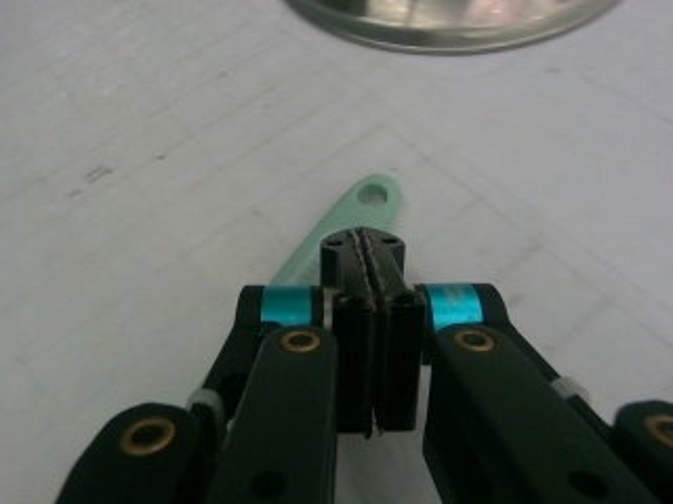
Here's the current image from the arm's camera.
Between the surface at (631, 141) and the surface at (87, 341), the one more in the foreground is the surface at (87, 341).
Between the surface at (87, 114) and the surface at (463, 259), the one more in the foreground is the surface at (463, 259).
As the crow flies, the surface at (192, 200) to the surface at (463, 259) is 0.08 m.
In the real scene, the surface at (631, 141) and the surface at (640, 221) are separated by 0.03 m, point to point.
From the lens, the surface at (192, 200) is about 0.13 m away.
